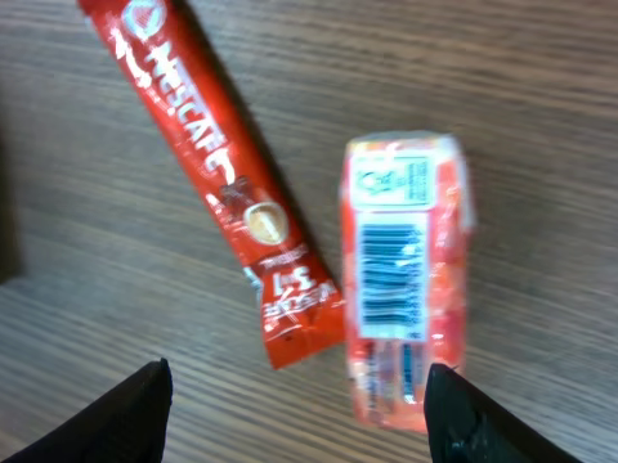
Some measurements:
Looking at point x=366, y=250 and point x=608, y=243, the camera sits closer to point x=366, y=250.
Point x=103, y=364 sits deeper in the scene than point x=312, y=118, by 5.4 cm.
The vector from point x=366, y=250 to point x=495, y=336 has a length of 7.5 cm.
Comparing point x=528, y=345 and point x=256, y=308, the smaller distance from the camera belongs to point x=528, y=345.
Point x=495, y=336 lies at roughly 14.7 cm from the camera.
